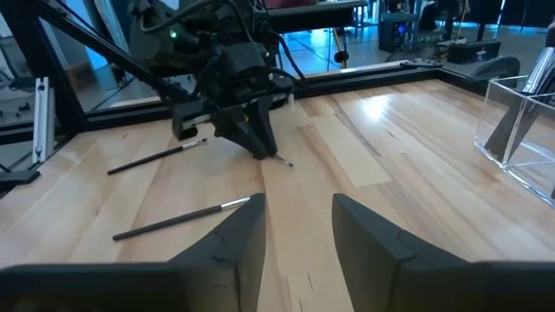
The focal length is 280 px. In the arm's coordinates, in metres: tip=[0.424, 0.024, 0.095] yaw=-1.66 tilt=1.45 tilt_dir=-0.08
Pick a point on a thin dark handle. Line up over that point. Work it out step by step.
Thin dark handle: pixel (162, 224)
Where the gripper would land: below the picture
Offset right in the picture ≈ -0.134 m
Offset up in the picture ≈ 0.125 m
Picture right, in the arm's axes = (cos(yaw), sin(yaw)) = (cos(-1.66), sin(-1.66)) = (-0.089, -0.996)
Picture up, in the arm's axes = (-sin(yaw), cos(yaw)) = (0.996, -0.089)
Move = offset right × picture right + offset up × picture up = -0.134 × (-0.089, -0.996) + 0.125 × (0.996, -0.089) = (0.136, 0.122) m
New position = tip + move = (0.424, 0.024) + (0.136, 0.122) = (0.560, 0.146) m
Length of the move = √(0.136² + 0.122²) = 0.183 m
Lined up before the move (within 0.02 m)? 0.183 ≥ 0.02, so no
